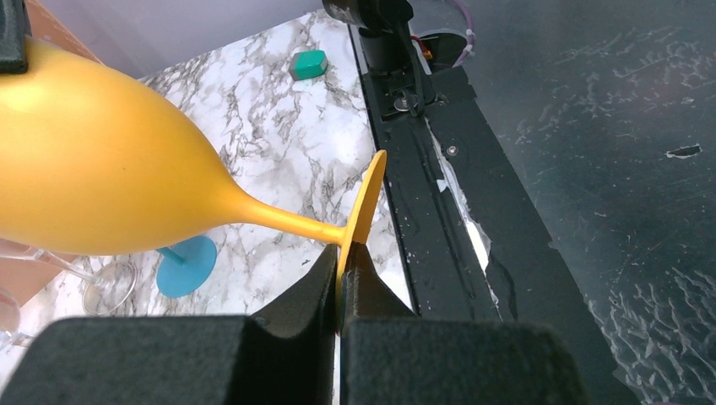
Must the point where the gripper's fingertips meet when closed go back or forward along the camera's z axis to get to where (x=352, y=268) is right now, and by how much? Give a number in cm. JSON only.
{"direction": "back", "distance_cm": 3.7}

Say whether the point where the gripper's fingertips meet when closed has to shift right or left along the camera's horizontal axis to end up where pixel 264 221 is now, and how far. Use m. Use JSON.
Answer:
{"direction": "left", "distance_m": 0.032}

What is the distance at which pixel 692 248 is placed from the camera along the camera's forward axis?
0.271 meters

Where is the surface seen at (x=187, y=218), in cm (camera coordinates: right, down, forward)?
(-6.8, 0.4, 14.3)

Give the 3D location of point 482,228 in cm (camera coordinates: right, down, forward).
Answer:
(10.8, 1.9, 32.7)

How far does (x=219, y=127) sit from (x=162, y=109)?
42.7 centimetres

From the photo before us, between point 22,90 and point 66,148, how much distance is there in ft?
0.082

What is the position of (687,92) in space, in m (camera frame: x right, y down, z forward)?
(0.314, -0.110, 0.348)

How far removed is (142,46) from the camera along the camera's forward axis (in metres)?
0.717

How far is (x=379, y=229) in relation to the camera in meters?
0.362

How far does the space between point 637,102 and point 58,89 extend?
0.448 meters

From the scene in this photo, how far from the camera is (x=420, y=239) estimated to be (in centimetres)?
34.3

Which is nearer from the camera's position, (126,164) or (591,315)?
(126,164)

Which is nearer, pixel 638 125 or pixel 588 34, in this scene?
pixel 638 125

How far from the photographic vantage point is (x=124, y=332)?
33mm

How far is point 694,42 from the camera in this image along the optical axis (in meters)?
0.379

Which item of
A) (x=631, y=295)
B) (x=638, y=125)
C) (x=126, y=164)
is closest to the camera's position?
(x=126, y=164)

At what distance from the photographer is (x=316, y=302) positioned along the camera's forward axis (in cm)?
8.6

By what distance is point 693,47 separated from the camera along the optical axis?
37.6 centimetres

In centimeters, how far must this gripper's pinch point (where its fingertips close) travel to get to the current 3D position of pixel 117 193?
8.6

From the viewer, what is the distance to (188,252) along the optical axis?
1.354ft

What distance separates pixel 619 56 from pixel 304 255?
1.326ft

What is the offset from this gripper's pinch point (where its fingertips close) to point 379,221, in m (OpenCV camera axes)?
(0.025, -0.004, 0.217)

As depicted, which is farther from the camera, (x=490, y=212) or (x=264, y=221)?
(x=490, y=212)

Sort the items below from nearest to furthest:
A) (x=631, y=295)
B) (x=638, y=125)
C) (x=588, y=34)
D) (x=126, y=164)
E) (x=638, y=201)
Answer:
1. (x=126, y=164)
2. (x=631, y=295)
3. (x=638, y=201)
4. (x=638, y=125)
5. (x=588, y=34)

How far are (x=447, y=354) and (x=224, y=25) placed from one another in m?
0.817

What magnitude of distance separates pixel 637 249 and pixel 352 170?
0.898ft
